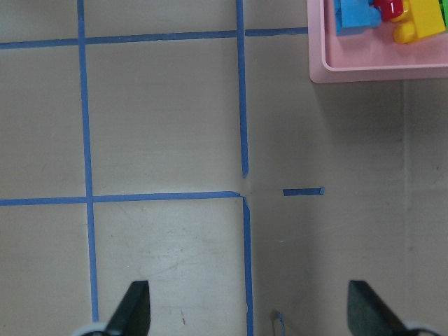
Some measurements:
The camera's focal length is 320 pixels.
[request] For the fingers to point straight at the pink box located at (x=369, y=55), how much horizontal and vertical travel is needed?
[A] left 20 cm / up 19 cm [B] left 20 cm / down 19 cm [C] right 20 cm / down 19 cm [D] right 20 cm / up 19 cm
[reply] D
[request] For this image, determine the depth of the pink box.
[A] 13 cm [B] 31 cm [C] 20 cm [D] 48 cm
[reply] D
